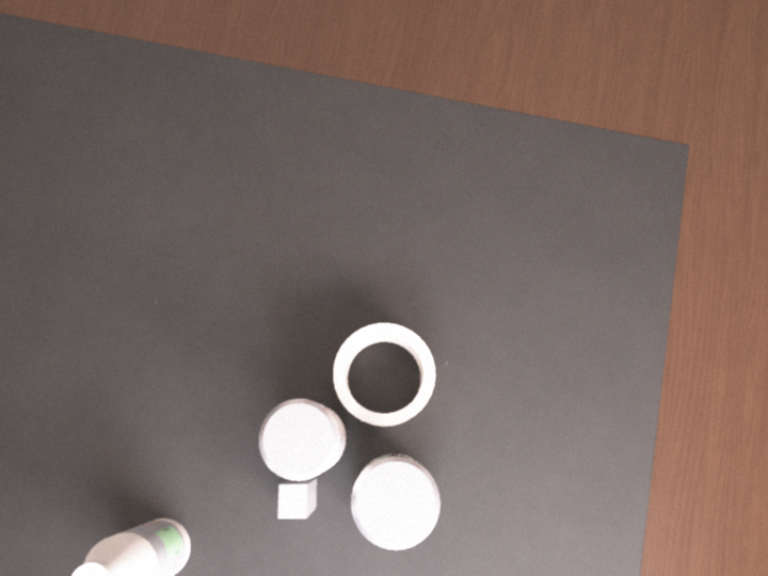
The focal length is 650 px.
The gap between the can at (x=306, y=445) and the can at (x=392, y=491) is 26 mm.
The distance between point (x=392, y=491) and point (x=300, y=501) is 83 mm.
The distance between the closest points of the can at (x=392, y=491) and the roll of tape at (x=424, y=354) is 27 mm.
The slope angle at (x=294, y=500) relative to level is 0°.
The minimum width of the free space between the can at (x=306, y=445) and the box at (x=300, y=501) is 6 mm.
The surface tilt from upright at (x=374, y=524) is 90°.
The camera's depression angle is 77°.
